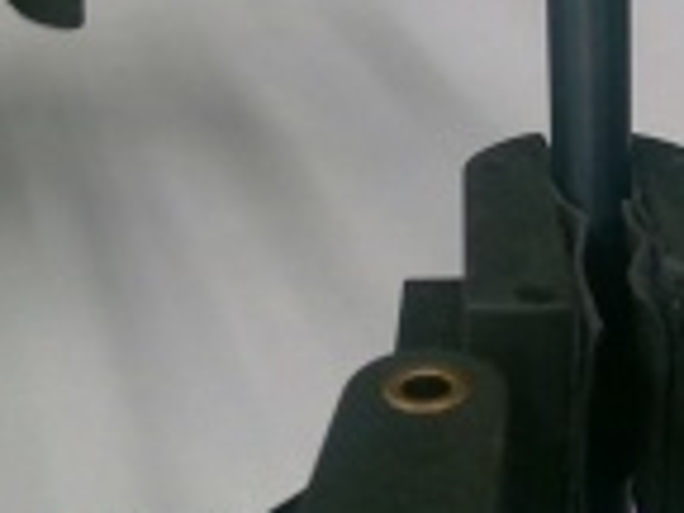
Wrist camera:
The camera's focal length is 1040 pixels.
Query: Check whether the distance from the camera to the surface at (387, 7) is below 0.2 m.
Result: Nope.
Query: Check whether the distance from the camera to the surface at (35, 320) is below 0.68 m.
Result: Yep.
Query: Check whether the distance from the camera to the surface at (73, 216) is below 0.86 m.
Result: Yep.
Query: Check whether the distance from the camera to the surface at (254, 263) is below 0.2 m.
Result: Nope.
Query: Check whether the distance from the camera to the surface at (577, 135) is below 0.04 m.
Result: Nope.
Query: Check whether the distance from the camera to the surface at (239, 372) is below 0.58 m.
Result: Yep.
